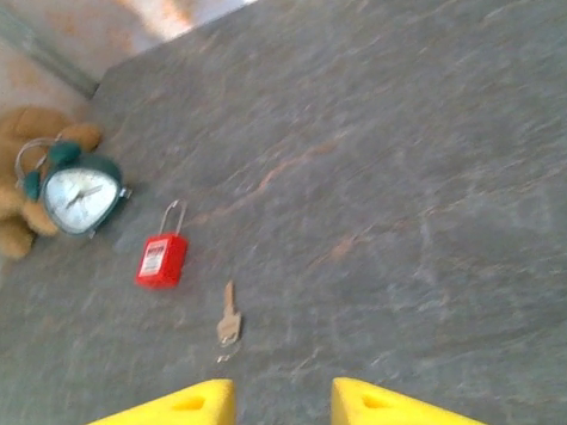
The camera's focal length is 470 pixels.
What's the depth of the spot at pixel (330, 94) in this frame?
0.418 m.

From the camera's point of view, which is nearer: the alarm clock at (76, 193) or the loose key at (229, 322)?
The loose key.

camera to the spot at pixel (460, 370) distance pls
0.247 m.

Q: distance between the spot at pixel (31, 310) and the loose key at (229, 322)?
0.336 m.

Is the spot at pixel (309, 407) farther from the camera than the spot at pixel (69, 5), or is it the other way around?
The spot at pixel (69, 5).

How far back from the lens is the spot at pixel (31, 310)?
0.560 m.

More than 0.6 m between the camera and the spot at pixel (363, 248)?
No.

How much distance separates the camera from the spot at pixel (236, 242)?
0.399 m.

